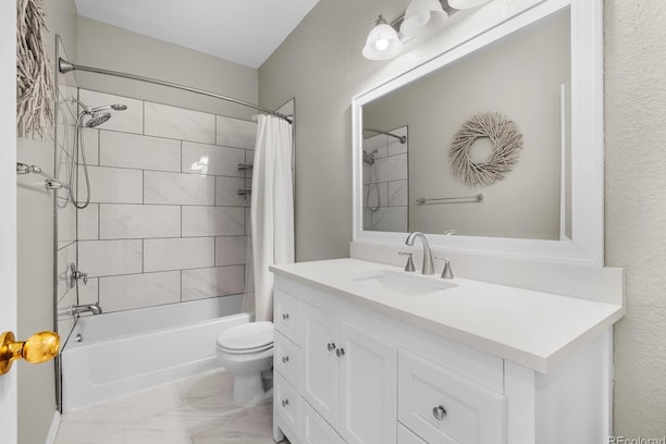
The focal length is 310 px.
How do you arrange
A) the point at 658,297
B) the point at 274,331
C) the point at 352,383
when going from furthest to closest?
the point at 274,331 → the point at 352,383 → the point at 658,297

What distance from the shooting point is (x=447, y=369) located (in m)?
0.77

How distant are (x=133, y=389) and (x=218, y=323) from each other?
0.61 m

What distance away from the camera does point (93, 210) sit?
7.64 ft

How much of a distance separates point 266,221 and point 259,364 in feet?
3.14

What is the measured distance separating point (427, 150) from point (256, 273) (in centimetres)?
153

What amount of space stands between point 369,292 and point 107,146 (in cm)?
244

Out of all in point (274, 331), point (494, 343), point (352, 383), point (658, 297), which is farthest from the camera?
point (274, 331)

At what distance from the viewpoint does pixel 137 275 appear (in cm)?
250

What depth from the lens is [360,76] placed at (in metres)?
1.78

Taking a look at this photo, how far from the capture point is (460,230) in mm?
1300

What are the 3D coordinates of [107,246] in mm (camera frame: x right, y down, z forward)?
(-1757, 189, 2378)

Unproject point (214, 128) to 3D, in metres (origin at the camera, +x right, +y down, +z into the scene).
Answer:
(-1.10, -0.87, 2.85)

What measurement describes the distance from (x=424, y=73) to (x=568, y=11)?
1.80 feet

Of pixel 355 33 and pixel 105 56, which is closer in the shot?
pixel 355 33

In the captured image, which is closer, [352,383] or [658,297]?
[658,297]

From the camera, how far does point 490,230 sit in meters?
1.20

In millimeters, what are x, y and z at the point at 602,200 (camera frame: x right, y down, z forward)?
(787, -63, 908)

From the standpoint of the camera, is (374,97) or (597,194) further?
(374,97)

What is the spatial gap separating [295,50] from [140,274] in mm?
2196

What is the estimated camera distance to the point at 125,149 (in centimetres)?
244

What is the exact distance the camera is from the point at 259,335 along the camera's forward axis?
75.8 inches

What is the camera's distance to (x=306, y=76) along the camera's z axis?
2269mm
